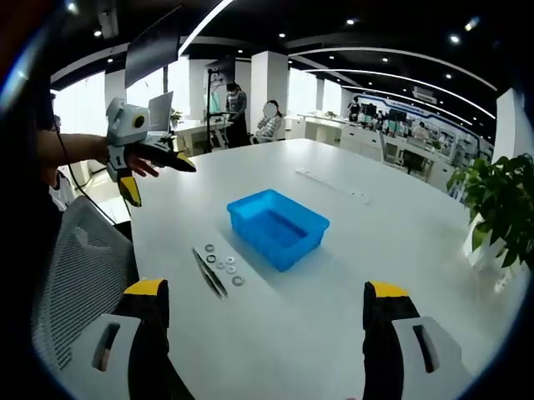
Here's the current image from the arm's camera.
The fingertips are 12.0 centimeters off the table.
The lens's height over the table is 23.8 centimeters.
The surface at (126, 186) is 14.9 centimeters above the table.
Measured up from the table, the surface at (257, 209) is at 1.6 centimeters.
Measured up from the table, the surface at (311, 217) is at 4.2 centimeters.
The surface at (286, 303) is 0.0 centimeters above the table.
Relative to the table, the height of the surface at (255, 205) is 2.9 centimeters.
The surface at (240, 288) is 0.0 centimeters above the table.
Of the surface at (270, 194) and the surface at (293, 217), the surface at (293, 217) is lower.
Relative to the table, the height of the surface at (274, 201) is 3.1 centimeters.
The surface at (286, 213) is 1.9 centimeters above the table.
